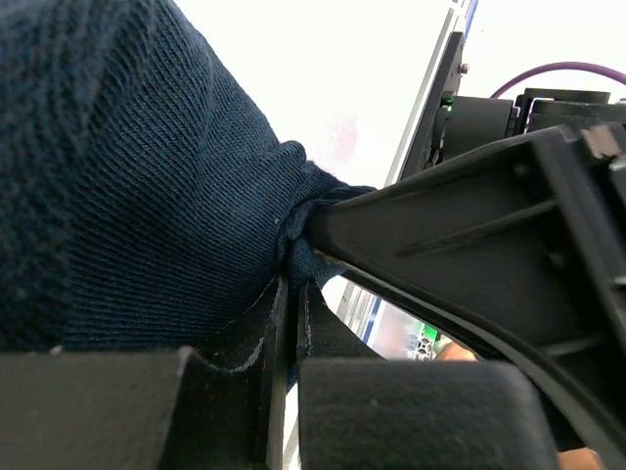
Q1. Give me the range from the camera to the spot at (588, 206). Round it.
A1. 11 cm

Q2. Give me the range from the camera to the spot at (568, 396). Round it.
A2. 10 cm

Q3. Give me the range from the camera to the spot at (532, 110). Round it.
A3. 30 cm

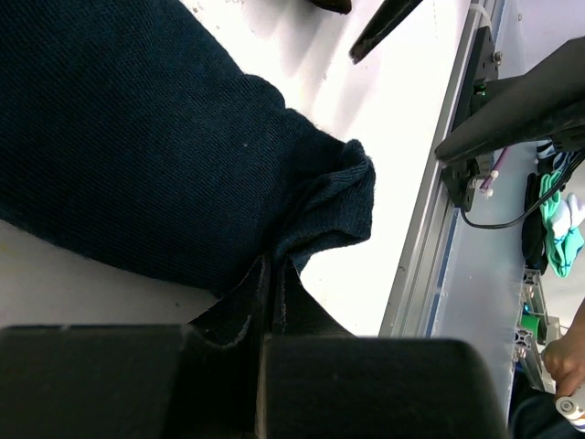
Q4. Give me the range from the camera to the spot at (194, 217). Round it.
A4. 12 cm

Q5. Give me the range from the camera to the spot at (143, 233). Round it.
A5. 11 cm

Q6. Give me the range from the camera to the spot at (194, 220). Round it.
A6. 12 cm

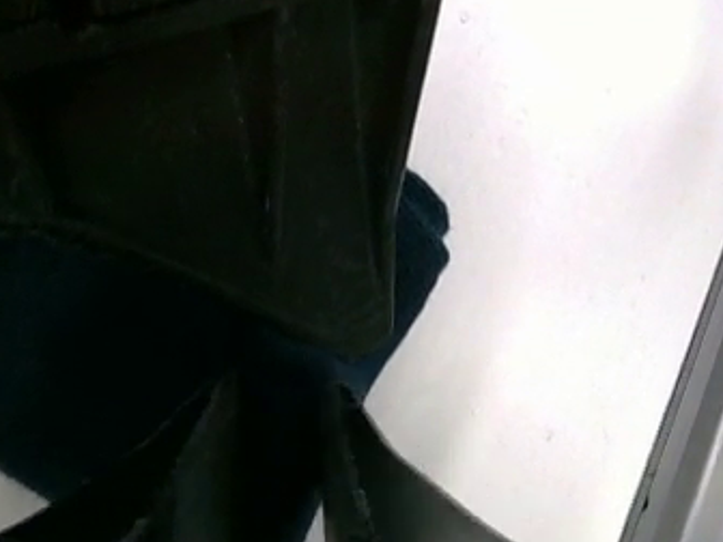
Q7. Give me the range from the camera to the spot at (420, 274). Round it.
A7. 17 cm

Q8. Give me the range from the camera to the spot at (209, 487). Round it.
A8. 11 cm

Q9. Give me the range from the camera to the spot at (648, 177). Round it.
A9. 23 cm

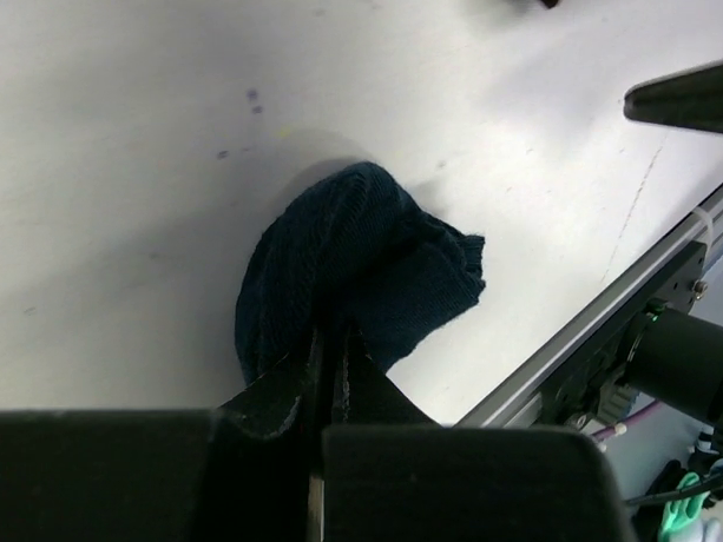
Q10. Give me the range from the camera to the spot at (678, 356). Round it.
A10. 29 cm

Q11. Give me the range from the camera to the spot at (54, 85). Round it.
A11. 9 cm

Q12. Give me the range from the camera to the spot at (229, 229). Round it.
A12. 13 cm

